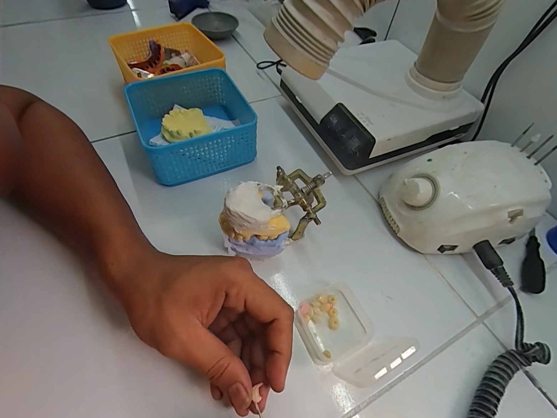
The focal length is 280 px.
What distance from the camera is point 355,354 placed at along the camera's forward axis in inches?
8.99

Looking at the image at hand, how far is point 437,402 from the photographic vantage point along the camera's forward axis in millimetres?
227

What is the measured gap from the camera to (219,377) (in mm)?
189

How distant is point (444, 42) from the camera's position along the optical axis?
0.30m

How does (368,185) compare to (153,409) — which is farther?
(368,185)

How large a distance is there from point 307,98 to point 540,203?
27.4cm

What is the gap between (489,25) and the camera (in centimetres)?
27.5

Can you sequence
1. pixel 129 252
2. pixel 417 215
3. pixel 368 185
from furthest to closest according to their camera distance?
pixel 368 185 > pixel 417 215 > pixel 129 252

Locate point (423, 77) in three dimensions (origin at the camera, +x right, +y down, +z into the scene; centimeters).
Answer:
(17.8, -16.2, 34.0)

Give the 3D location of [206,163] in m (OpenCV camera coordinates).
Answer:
(-0.085, -0.053, 0.327)

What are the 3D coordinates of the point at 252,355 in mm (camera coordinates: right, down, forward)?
(-20, 110, 208)

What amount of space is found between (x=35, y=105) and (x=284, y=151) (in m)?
0.33

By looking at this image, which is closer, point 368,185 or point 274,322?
point 274,322

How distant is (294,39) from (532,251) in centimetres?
33.5

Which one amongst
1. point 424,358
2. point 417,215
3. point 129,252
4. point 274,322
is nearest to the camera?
point 274,322

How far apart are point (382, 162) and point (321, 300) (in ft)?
0.63

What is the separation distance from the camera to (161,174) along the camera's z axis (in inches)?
12.24

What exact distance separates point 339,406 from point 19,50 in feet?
2.40

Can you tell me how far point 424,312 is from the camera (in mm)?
271

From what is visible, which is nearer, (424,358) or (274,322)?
(274,322)

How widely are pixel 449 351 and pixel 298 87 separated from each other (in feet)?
1.13

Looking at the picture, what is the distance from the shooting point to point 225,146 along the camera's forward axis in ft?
1.05

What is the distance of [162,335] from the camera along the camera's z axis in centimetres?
18.2
